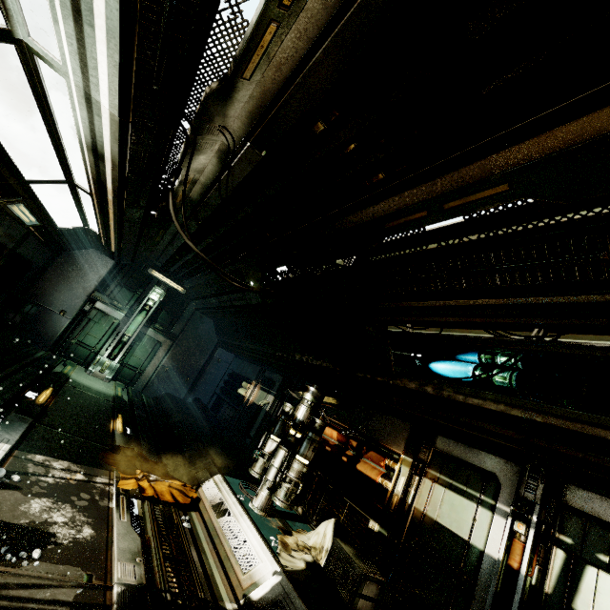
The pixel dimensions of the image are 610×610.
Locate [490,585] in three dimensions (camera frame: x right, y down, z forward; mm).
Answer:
(2320, 3512, 3816)

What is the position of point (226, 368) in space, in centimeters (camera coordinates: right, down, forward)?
(-374, 302, 1452)

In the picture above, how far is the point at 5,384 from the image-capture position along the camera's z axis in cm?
639

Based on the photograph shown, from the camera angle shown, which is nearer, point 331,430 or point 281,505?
point 281,505

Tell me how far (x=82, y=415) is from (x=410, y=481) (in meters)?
7.19

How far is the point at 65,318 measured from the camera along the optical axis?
11.4 m

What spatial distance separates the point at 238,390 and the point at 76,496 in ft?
27.4

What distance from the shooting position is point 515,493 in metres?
4.00

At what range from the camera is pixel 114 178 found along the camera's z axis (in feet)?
15.4

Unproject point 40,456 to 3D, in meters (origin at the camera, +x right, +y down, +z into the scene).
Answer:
(-3.99, 2.28, 4.60)

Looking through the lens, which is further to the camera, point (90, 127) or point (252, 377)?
point (252, 377)

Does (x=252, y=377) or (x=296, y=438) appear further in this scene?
(x=252, y=377)

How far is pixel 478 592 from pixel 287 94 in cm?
628

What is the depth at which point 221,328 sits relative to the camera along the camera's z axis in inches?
522

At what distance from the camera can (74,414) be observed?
685 cm

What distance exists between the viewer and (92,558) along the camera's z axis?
10.7 ft

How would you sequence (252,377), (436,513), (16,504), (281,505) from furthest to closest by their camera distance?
(252,377)
(281,505)
(436,513)
(16,504)

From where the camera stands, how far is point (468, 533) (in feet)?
14.1

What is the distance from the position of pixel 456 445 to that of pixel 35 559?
548cm

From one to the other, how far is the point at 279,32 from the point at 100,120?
2.36m

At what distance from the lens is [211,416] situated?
42.2 ft

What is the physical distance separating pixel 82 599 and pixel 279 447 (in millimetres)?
3490

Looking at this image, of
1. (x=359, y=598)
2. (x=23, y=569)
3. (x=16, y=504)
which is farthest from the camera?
(x=359, y=598)
